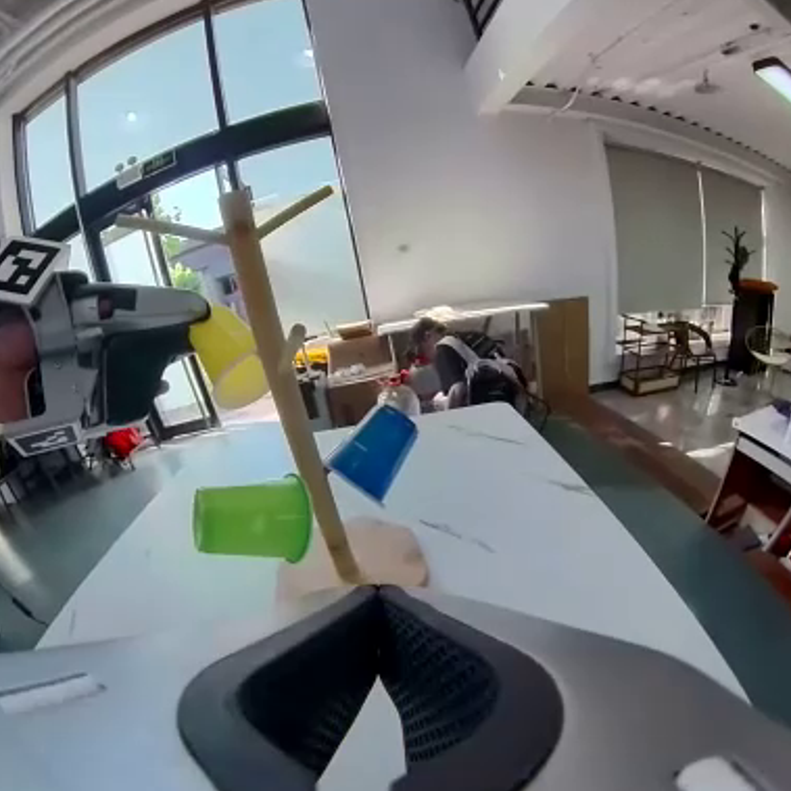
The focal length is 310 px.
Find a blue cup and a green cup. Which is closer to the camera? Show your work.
Blue cup: at (382, 439), depth ≈ 27.1 cm
Green cup: at (266, 518), depth ≈ 21.0 cm
Depths: 21.0 < 27.1
Closer: green cup
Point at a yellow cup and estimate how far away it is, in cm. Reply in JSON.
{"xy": [224, 343], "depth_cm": 24.1}
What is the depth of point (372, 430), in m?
0.273
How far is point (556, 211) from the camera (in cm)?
220.3
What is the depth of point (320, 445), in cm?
60.5
